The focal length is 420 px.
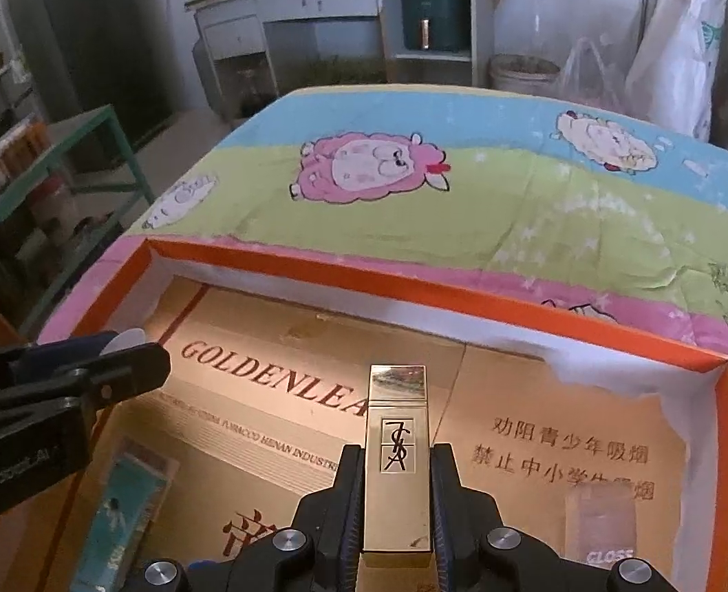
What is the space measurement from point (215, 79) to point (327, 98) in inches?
66.51

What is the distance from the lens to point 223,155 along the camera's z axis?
1.200 feet

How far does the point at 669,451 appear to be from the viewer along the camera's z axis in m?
0.124

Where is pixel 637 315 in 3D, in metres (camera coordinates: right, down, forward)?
(0.135, 0.006, 0.179)

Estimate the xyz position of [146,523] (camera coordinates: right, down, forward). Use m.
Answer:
(-0.090, 0.087, 0.137)

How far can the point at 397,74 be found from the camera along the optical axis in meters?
1.465

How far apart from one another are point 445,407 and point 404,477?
5.9 cm

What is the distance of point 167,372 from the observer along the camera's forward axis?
16.4 centimetres

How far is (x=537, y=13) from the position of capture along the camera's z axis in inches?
52.95

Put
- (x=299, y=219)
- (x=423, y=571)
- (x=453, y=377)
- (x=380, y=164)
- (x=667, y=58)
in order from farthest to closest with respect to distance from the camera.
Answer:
(x=667, y=58), (x=380, y=164), (x=299, y=219), (x=453, y=377), (x=423, y=571)

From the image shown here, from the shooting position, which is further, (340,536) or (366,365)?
(366,365)

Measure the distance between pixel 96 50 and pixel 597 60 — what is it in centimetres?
240.3

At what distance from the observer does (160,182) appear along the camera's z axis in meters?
1.805

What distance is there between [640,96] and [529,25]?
0.690m

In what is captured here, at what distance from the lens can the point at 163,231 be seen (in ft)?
0.955

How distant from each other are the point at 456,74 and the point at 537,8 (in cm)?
50.0

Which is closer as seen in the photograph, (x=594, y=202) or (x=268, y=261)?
(x=268, y=261)

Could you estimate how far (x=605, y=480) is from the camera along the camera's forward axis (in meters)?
0.124

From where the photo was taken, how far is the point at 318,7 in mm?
1293

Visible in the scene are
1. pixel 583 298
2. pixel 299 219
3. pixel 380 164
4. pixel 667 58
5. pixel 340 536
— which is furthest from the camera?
pixel 667 58

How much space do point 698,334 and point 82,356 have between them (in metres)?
0.294

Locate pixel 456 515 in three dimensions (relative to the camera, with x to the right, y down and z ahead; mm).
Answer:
(20, 47, 81)

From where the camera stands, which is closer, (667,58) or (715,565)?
(715,565)
